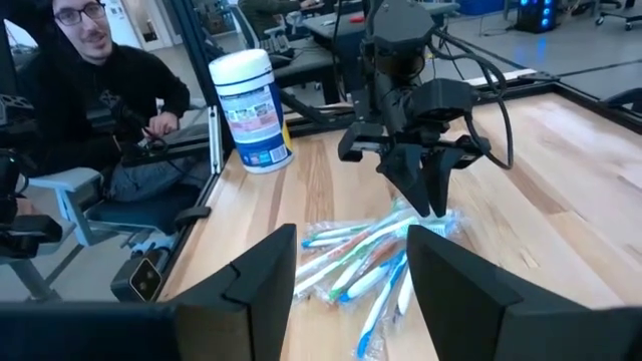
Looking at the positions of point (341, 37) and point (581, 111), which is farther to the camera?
point (341, 37)

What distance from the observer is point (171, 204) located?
129.3 cm

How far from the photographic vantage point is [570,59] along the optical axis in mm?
3504

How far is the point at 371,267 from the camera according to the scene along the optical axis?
0.383 meters

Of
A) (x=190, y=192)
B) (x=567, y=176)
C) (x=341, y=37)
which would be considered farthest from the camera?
(x=190, y=192)

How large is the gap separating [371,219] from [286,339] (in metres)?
0.199

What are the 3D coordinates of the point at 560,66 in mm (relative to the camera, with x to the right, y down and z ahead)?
(2506, -1220, 3387)

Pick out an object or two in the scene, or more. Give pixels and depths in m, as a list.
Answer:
- person (90,81): 0.671 m

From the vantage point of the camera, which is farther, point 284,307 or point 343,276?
point 343,276

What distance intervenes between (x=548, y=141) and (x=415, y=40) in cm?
36.5

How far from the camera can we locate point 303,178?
1.967 feet

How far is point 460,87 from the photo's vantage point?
33.8cm

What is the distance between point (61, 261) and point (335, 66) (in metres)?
2.015

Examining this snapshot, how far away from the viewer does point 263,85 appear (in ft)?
1.864

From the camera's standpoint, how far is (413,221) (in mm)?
396

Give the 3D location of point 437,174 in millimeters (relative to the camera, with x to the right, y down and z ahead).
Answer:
(133, -9, 371)

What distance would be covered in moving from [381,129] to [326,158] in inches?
11.63

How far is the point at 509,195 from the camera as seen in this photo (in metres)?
0.455
